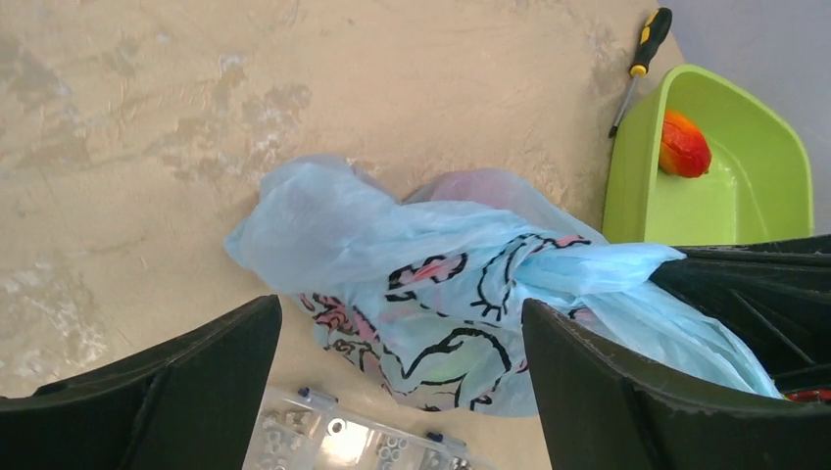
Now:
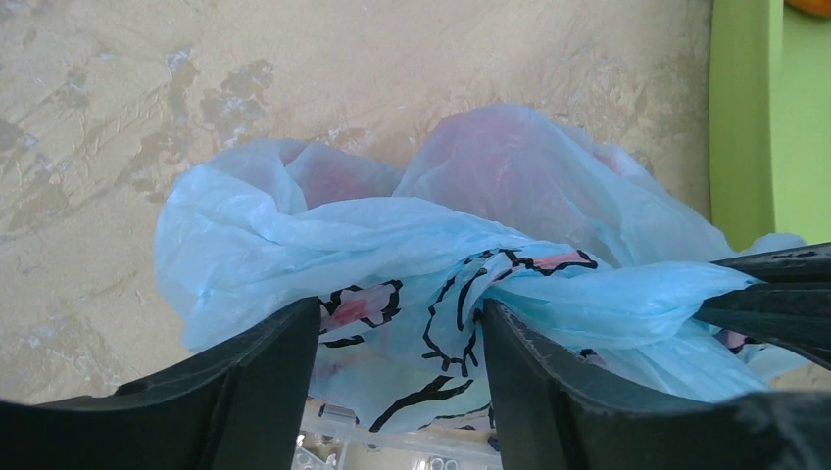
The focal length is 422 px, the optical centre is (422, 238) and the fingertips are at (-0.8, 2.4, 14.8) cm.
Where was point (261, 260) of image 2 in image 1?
[393, 228]
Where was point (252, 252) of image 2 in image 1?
[388, 222]
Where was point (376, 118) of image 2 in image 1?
[385, 158]
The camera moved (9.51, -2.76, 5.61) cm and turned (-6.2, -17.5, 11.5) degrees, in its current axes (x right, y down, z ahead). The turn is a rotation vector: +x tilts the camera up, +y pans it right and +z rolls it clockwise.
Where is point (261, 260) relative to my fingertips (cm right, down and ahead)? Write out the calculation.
Same point in image 1: (393, 228)
Lens distortion: small
With the camera's turn undone = (393, 228) rotated by (6.2, 17.5, -11.5) degrees = (517, 174)
Parallax in x = 517 - 261 = 256 px
Pixels from centre = 517 - 422 = 95 px
Depth = (focal length * move right - pixels from centre * move ahead) / parallax = (422 * 9.51 - 95 * 5.61) / 256 = (4013.22 - 532.95) / 256 = 3480.27 / 256 = 13.6 cm
Right of the camera = (x - centre x) * depth / focal length = (261 - 422) * 13.6 / 422 = -5.2 cm
Down from the camera = (y - centre y) * depth / focal length = (260 - 238) * 13.6 / 422 = 0.7 cm
From the fingertips = (right, down, depth) - fingertips = (-5.2, 0.7, 13.6) - (-0.8, 2.4, 14.8) = (-4.4, -1.7, -1.2) cm
Between the fingers? no
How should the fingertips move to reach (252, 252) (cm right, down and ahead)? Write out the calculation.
Same point in image 1: (388, 222)
Lens distortion: small
With the camera's turn undone = (388, 222) rotated by (6.2, 17.5, -11.5) degrees = (511, 169)
Parallax in x = 511 - 252 = 259 px
Pixels from centre = 511 - 422 = 89 px
Depth = (focal length * move right - pixels from centre * move ahead) / parallax = (422 * 9.51 - 89 * 5.61) / 259 = (4013.22 - 499.29) / 259 = 3513.93 / 259 = 13.6 cm
Right of the camera = (x - centre x) * depth / focal length = (252 - 422) * 13.6 / 422 = -5.5 cm
Down from the camera = (y - centre y) * depth / focal length = (252 - 238) * 13.6 / 422 = 0.5 cm
From the fingertips = (right, down, depth) - fingertips = (-5.5, 0.5, 13.6) - (-0.8, 2.4, 14.8) = (-4.7, -1.9, -1.2) cm
Between the fingers? no
